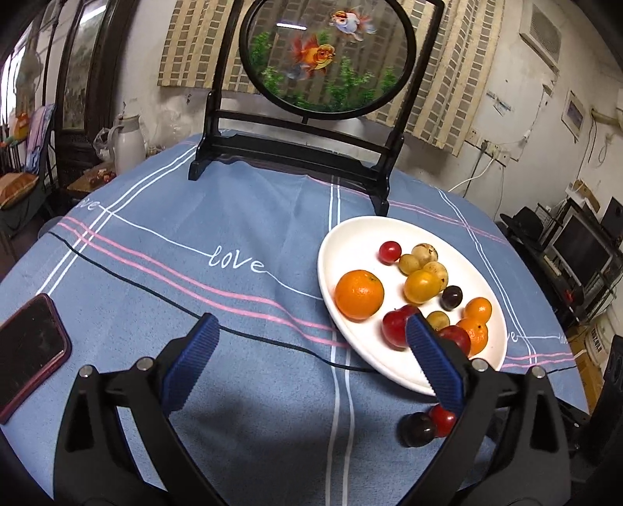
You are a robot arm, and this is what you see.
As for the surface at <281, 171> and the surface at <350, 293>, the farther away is the surface at <281, 171>.
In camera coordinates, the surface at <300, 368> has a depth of 165 millimeters.
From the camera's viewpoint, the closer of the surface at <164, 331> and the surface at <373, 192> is the surface at <164, 331>.
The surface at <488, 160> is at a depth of 939 millimeters.
